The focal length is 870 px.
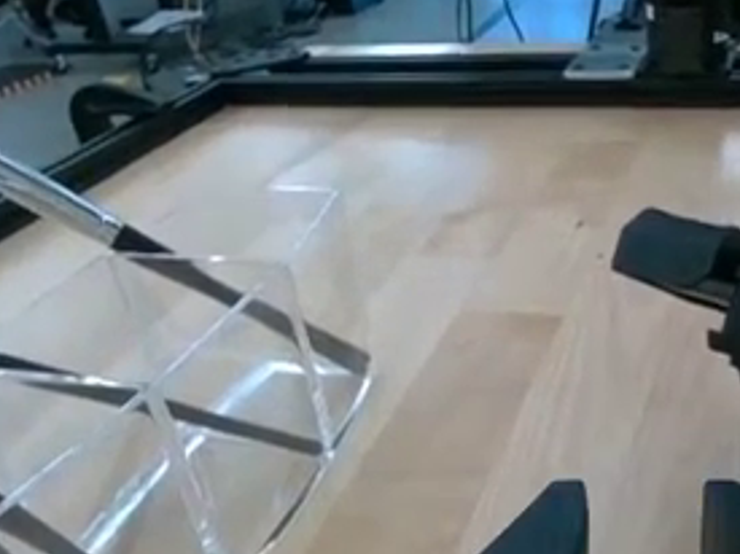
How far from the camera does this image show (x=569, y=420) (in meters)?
0.311

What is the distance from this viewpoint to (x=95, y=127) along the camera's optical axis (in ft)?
2.363

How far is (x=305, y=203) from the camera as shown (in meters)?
0.539

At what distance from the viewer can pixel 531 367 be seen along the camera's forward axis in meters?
0.346

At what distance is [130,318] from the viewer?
342mm

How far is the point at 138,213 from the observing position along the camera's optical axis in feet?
1.882

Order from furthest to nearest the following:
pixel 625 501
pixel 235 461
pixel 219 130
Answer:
pixel 219 130
pixel 235 461
pixel 625 501

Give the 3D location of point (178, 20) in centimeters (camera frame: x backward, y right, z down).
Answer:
(-452.1, -86.3, -120.1)

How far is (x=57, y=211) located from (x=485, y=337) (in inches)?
6.60

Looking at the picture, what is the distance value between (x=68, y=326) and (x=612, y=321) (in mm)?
210

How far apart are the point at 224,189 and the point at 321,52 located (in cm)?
24.8

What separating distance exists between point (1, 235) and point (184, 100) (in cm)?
19.9

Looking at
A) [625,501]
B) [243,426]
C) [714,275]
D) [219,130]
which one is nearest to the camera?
[714,275]

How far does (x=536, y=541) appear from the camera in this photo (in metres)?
0.081

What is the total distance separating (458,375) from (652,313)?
0.090m

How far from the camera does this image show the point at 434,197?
518mm

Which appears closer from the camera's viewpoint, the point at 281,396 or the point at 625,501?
the point at 625,501

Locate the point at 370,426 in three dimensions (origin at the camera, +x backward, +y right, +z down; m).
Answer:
(-0.333, 0.001, 0.057)

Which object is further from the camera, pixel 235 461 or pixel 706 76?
pixel 706 76

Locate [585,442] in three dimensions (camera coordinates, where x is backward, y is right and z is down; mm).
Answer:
(-298, 76, 58)

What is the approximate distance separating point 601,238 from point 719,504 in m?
0.359

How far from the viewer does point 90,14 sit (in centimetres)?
475.1

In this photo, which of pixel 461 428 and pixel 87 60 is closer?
pixel 461 428
